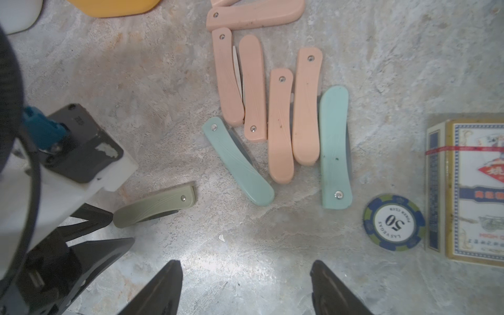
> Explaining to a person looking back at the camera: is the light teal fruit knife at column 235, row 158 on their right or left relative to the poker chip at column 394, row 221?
right
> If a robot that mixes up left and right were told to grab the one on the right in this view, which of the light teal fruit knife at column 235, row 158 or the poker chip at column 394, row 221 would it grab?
the light teal fruit knife
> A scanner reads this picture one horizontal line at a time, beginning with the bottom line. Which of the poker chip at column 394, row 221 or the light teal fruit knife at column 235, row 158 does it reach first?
the poker chip
